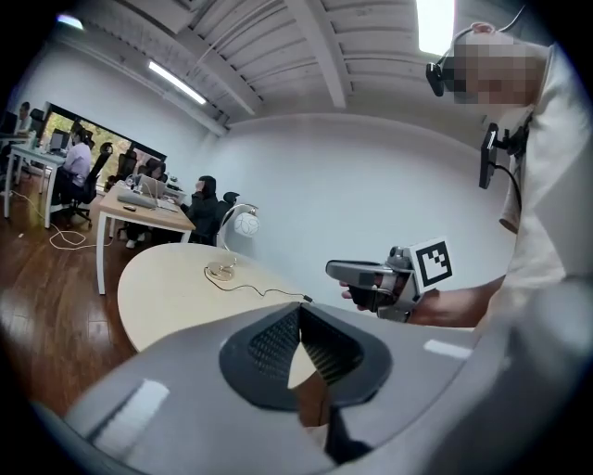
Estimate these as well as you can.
The estimated depth of point (214,117) from the camera is 250 cm.
Straight-line distance, point (202,141) to the lamp at (246,223): 374 cm.
Taking depth into account, point (205,129) and point (316,236) are 384 cm apart.
